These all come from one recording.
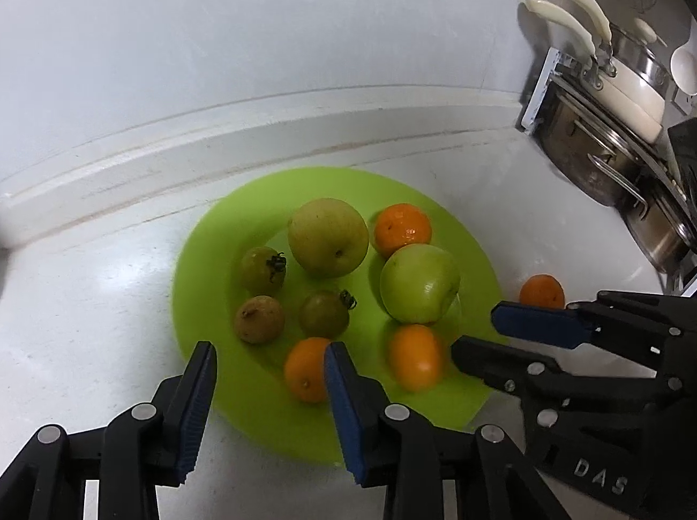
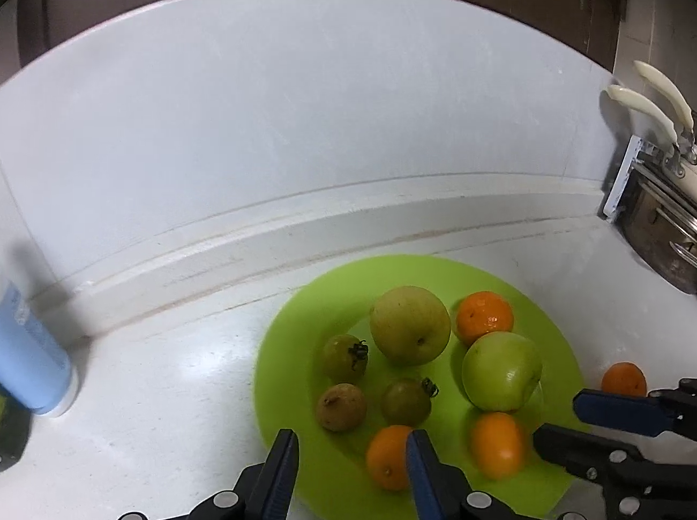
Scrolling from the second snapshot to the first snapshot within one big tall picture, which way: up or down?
Down.
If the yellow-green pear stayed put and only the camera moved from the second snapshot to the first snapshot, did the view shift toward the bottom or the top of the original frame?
The bottom.
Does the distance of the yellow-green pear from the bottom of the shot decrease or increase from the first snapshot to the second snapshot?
Decrease.
